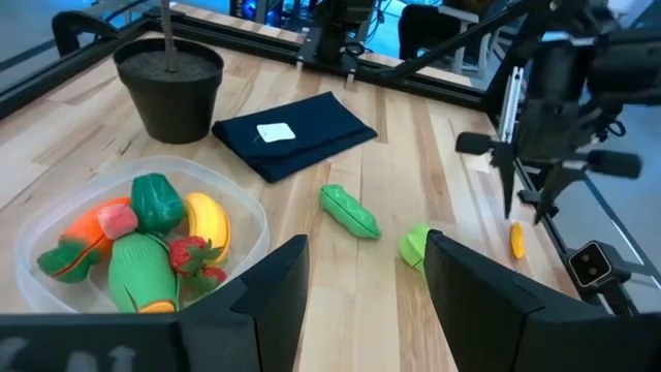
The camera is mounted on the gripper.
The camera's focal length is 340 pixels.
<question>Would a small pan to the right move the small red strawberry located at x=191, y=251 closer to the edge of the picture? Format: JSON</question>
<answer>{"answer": "yes"}</answer>
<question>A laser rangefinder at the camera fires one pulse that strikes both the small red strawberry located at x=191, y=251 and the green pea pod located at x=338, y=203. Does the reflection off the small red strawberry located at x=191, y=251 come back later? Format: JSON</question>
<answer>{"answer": "no"}</answer>
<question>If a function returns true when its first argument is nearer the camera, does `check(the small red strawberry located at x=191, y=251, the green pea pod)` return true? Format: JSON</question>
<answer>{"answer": "yes"}</answer>
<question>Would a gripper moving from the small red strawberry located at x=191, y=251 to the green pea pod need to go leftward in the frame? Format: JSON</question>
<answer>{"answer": "no"}</answer>
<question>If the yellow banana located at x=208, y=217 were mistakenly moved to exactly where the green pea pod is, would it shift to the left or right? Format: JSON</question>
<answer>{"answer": "right"}</answer>
